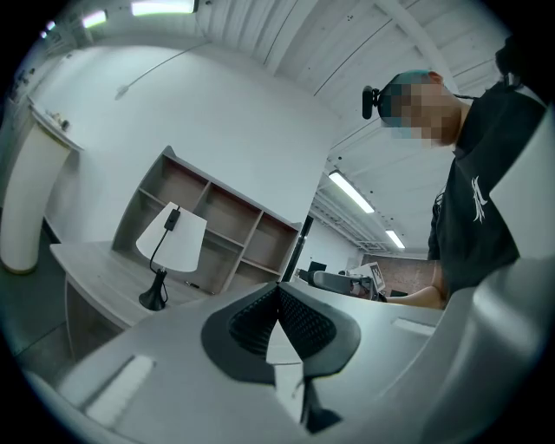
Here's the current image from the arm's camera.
Could you check if pixel (394, 206) is closer to the camera than 4200 millimeters?
yes
Could you check which is nearer to the camera, pixel (340, 123) or pixel (227, 228)?
pixel (227, 228)
How far off is pixel (324, 218) from whoever took this picture?
3984 millimeters
Is it more than 60 millimeters from the camera to pixel (287, 289)?
yes
Depth estimate for pixel (171, 199), please.
617 millimeters
I want to know how far pixel (292, 289) is from the camera.
88 millimeters
